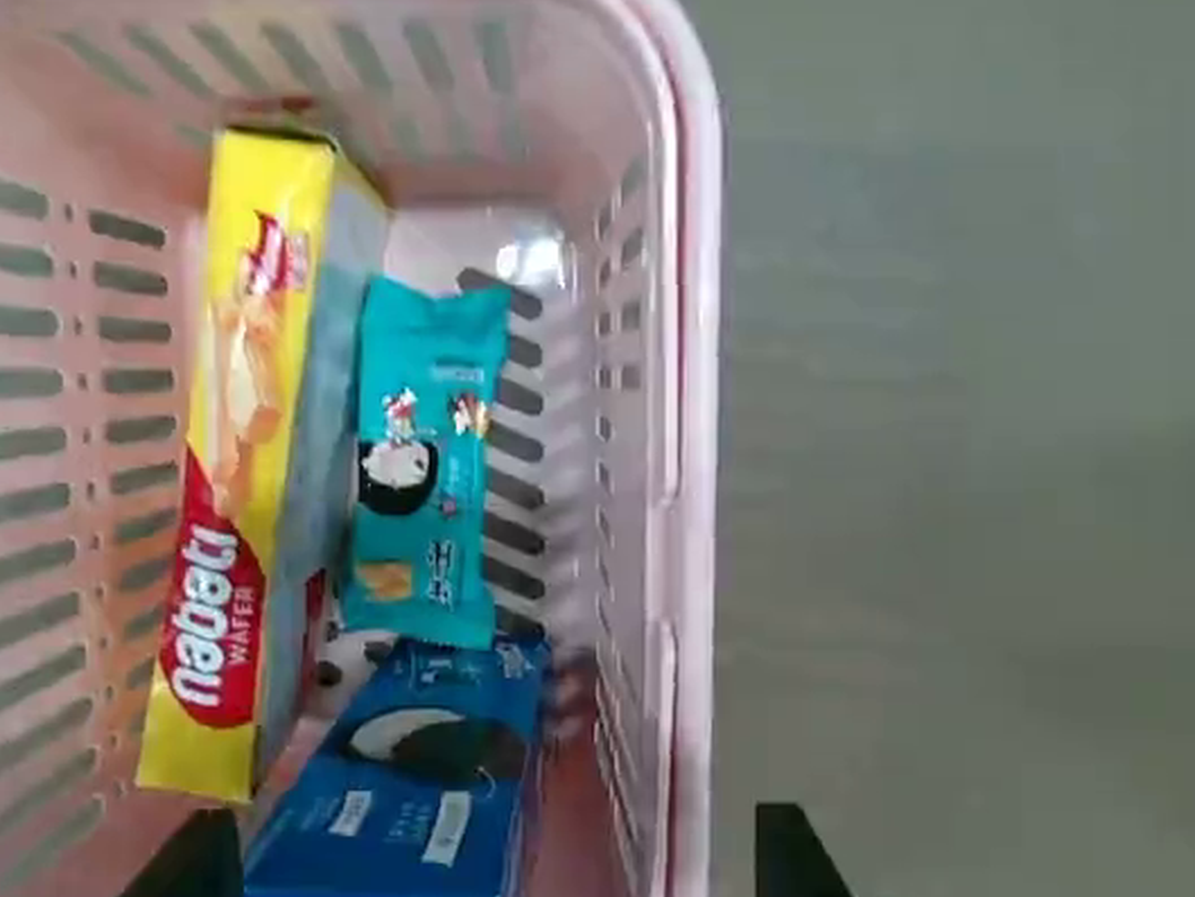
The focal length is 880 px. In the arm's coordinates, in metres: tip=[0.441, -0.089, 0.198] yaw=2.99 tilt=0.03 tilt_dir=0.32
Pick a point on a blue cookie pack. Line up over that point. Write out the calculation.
Blue cookie pack: at (382, 868)
Where the gripper would land: (546, 580)
Error right in the image ~ -0.029 m
Error up in the image ~ -0.028 m
Image right, in the arm's axes = (cos(yaw), sin(yaw)) = (cos(2.99), sin(2.99)) = (-0.989, 0.151)
Image up, in the arm's axes = (-sin(yaw), cos(yaw)) = (-0.151, -0.989)
Move = error right * image right + error up * image up = -0.029 * (-0.989, 0.151) + (-0.028) * (-0.151, -0.989) = (0.033, 0.023) m
New position = tip + move = (0.441, -0.089) + (0.033, 0.023) = (0.474, -0.066) m
Distance to move = sqrt(0.033**2 + 0.023**2) = 0.040 m
Lined up before moving (within 0.02 m)? 0.040 >= 0.02, so no
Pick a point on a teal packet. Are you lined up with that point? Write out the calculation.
Teal packet: at (432, 353)
Where the gripper would land: (546, 580)
Error right in the image ~ -0.038 m
Error up in the image ~ 0.087 m
Image right, in the arm's axes = (cos(yaw), sin(yaw)) = (cos(2.99), sin(2.99)) = (-0.989, 0.151)
Image up, in the arm's axes = (-sin(yaw), cos(yaw)) = (-0.151, -0.989)
Move = error right * image right + error up * image up = -0.038 * (-0.989, 0.151) + 0.087 * (-0.151, -0.989) = (0.024, -0.092) m
New position = tip + move = (0.441, -0.089) + (0.024, -0.092) = (0.465, -0.181) m
Distance to move = sqrt(0.024**2 + (-0.092)**2) = 0.095 m
Lined up (within 0.02 m)? 0.095 >= 0.02, so no
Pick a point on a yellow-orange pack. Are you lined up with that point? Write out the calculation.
Yellow-orange pack: at (297, 220)
Where the gripper would land: (546, 580)
Error right in the image ~ -0.063 m
Error up in the image ~ 0.121 m
Image right, in the arm's axes = (cos(yaw), sin(yaw)) = (cos(2.99), sin(2.99)) = (-0.989, 0.151)
Image up, in the arm's axes = (-sin(yaw), cos(yaw)) = (-0.151, -0.989)
Move = error right * image right + error up * image up = -0.063 * (-0.989, 0.151) + 0.121 * (-0.151, -0.989) = (0.044, -0.129) m
New position = tip + move = (0.441, -0.089) + (0.044, -0.129) = (0.485, -0.218) m
Distance to move = sqrt(0.044**2 + (-0.129)**2) = 0.136 m
Lined up (within 0.02 m)? 0.136 >= 0.02, so no
